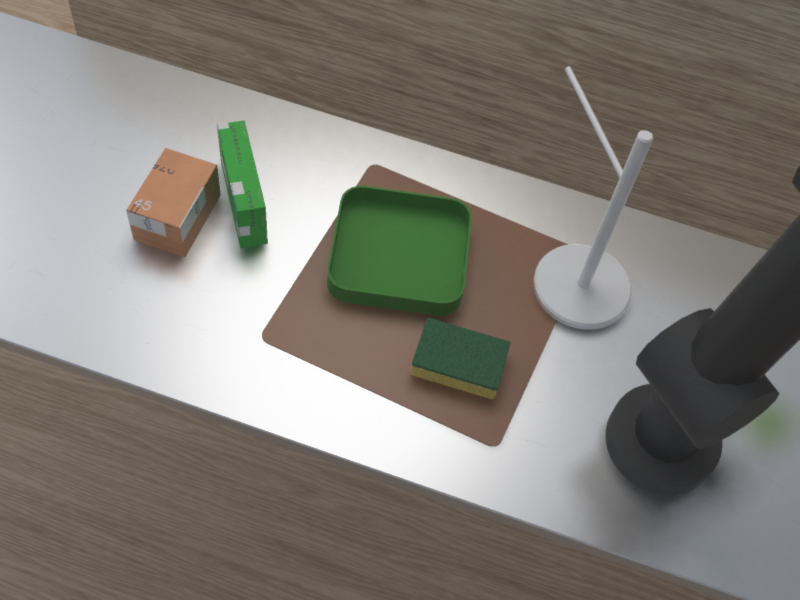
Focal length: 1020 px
Behind pixel (738, 396), at a greater camera distance, sits the sponge @ (460, 358), by 0.2 meters.
The camera's distance to the box @ (242, 184) comes out to 1.4 meters.
The camera's distance to the tray @ (399, 250) comes out to 1.4 meters.
Seen from the camera, pixel (752, 21) lies at a depth of 1.5 meters.
The distance between the lens and pixel (580, 178) is 1.9 meters.
The camera is separated from pixel (335, 521) by 1.9 meters.
Relative to the camera, pixel (570, 272) sits at a depth of 1.4 meters.
